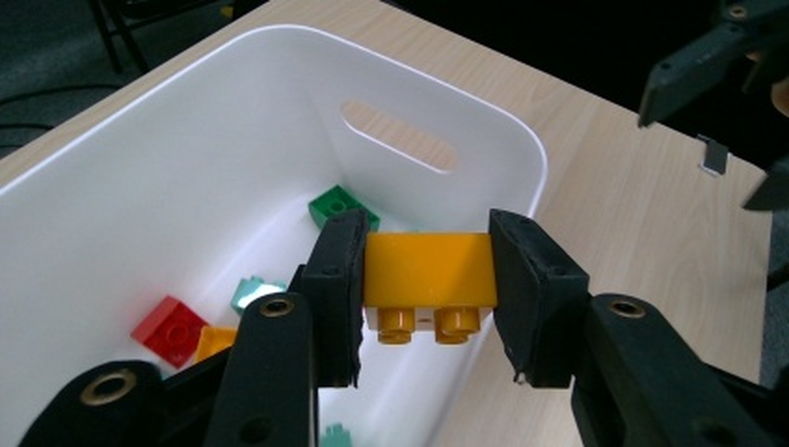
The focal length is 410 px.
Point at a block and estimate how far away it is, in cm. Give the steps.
Location: (166, 332)
Opposite edges: (149, 314), (194, 347)
Span in the image = sqrt((194 - 149)^2 + (347 - 314)^2) = 56 px
Real span ≈ 3.4 cm
Distance = focal length * real span / span in the image = 410 * 3.4 / 56 = 24.9 cm
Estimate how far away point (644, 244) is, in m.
0.352
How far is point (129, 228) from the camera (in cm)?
21.4
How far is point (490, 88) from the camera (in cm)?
45.1
